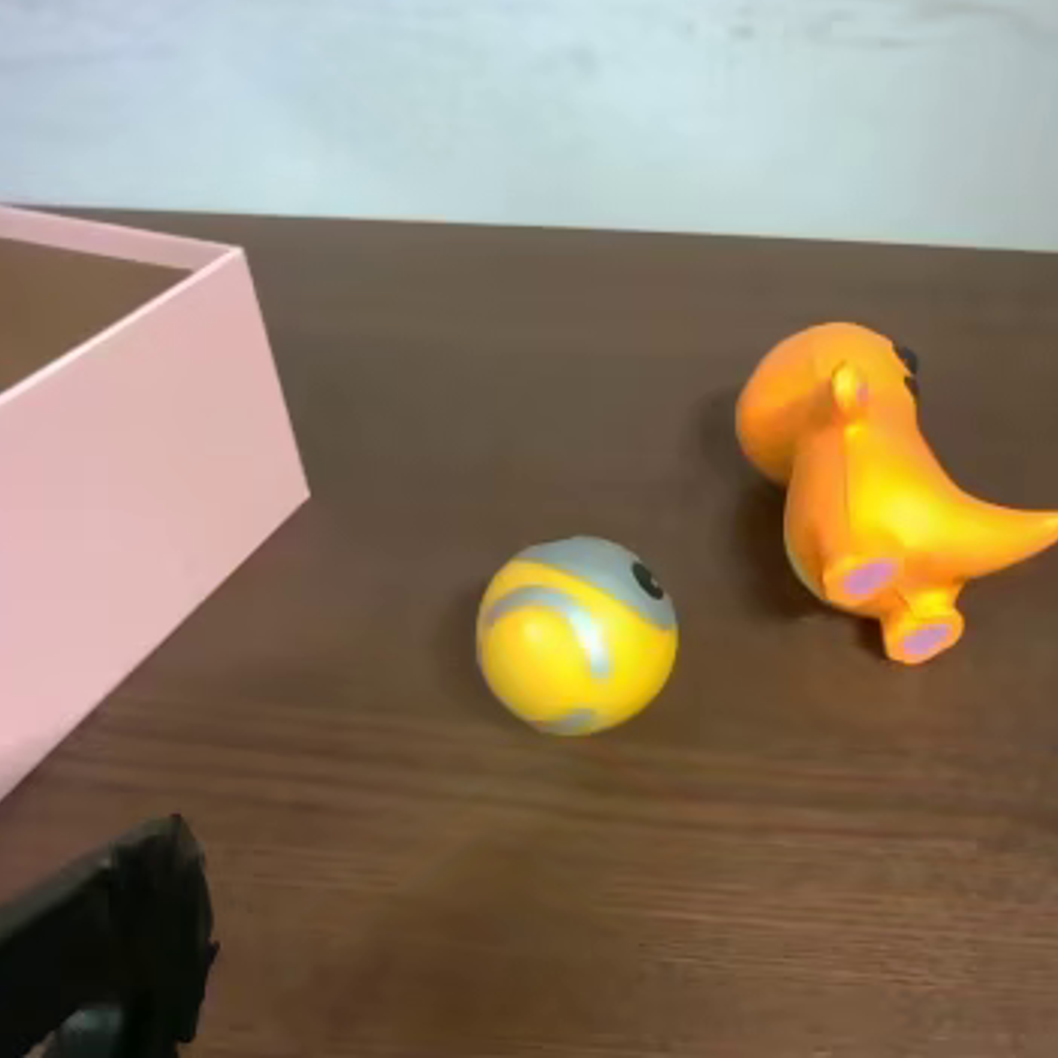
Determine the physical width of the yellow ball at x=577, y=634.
Roughly 5.8 cm.
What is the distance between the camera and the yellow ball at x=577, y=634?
It's roughly 27.7 cm from the lens.
